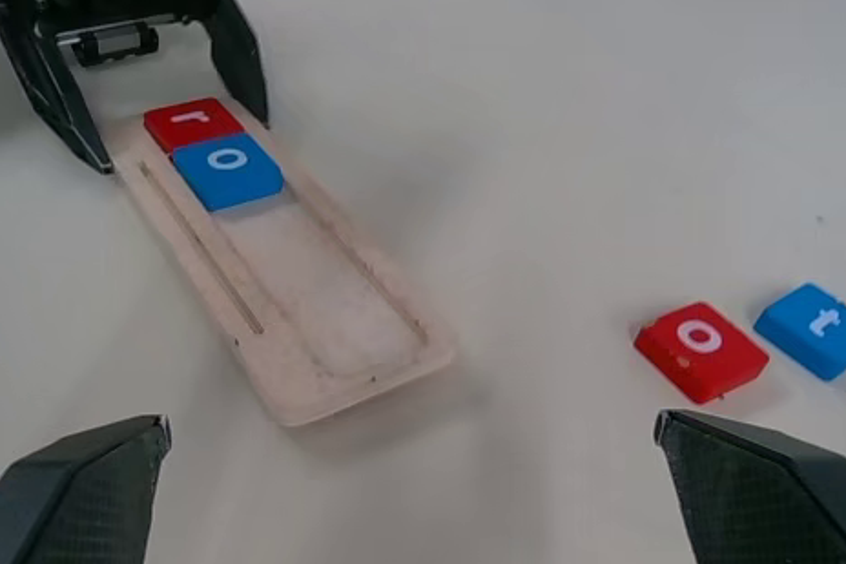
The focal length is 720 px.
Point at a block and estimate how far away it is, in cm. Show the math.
Pixel: (693, 345)
Opposite edges: (664, 316), (739, 386)
Size in the image = sqrt((739 - 664)^2 + (386 - 316)^2) = 103 px
Real size: about 3.3 cm
Distance from the camera = focal length * real size / size in the image = 720 * 3.3 / 103 = 23.1 cm
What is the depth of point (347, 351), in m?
0.223
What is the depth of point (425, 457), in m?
0.205
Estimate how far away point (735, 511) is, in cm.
8.4
